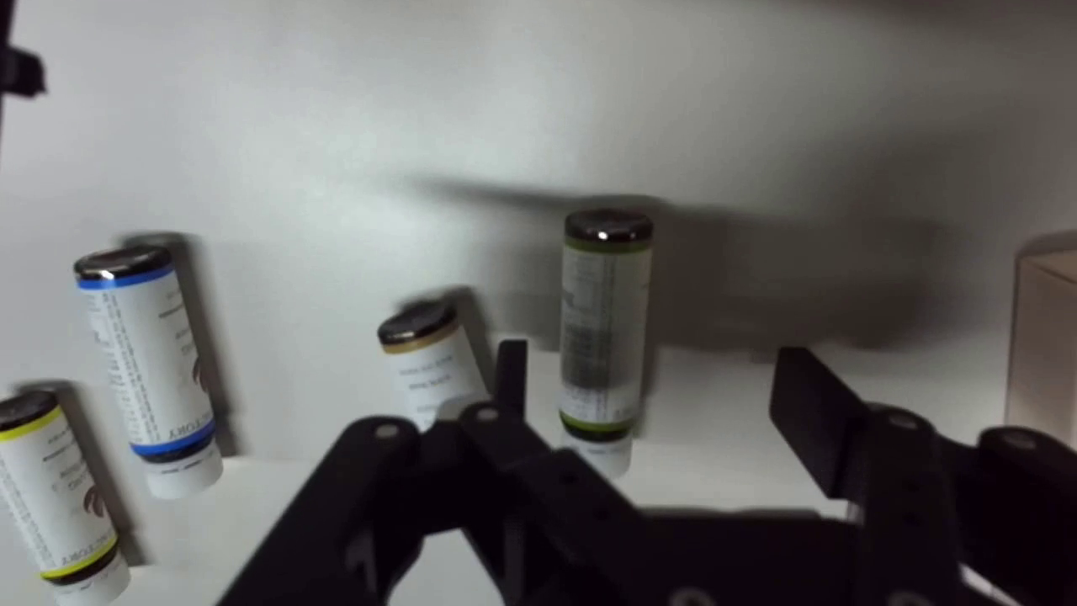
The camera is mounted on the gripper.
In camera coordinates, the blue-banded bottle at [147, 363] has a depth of 0.184 metres.
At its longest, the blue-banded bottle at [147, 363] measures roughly 0.081 metres.
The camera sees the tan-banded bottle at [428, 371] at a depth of 0.181 metres.
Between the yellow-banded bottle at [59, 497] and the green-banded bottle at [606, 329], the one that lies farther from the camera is the yellow-banded bottle.
